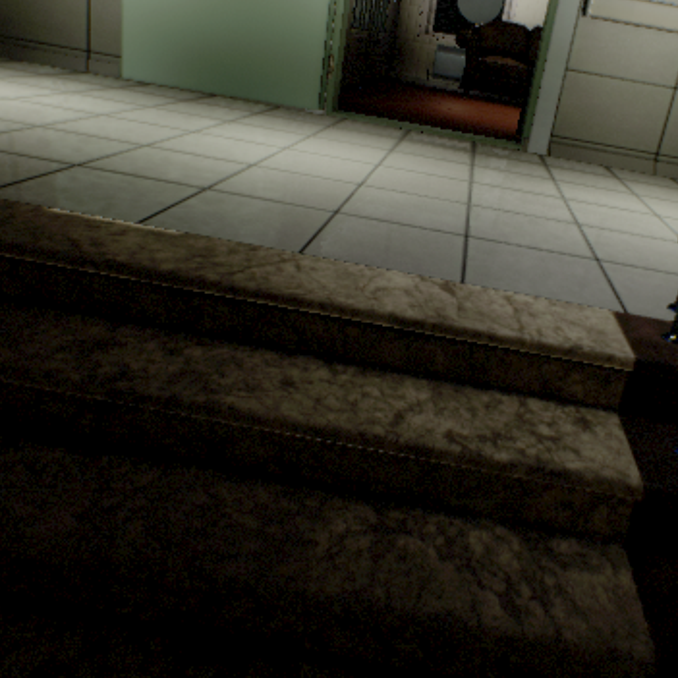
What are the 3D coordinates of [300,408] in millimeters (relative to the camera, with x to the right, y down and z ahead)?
(-77, 150, 1499)

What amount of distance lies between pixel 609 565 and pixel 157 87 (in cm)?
446

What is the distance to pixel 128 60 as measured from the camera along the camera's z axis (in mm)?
4529

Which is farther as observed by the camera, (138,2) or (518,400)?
(138,2)

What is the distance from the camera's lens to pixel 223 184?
248 centimetres

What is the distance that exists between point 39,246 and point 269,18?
3253 millimetres

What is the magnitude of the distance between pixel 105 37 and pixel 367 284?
13.4 ft

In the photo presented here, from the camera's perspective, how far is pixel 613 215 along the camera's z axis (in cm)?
286

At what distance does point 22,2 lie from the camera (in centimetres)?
474

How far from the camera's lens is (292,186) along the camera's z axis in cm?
259

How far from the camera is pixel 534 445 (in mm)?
1442

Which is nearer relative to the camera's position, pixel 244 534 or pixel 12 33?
pixel 244 534

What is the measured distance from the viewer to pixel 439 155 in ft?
12.1

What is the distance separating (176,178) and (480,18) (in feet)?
25.3

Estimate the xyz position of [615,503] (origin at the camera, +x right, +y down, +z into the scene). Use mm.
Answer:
(637, 372, 1406)

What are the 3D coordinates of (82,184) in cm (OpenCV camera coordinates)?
(-87, -55, 226)

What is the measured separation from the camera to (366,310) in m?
1.60

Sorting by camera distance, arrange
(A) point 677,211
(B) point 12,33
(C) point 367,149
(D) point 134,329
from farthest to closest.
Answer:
(B) point 12,33, (C) point 367,149, (A) point 677,211, (D) point 134,329

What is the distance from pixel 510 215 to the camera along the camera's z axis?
103 inches

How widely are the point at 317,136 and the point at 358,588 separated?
2984mm

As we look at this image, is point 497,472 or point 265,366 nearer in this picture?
point 497,472

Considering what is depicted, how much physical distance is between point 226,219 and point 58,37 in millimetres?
3720

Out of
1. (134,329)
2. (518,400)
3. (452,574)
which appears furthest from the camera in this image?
(134,329)
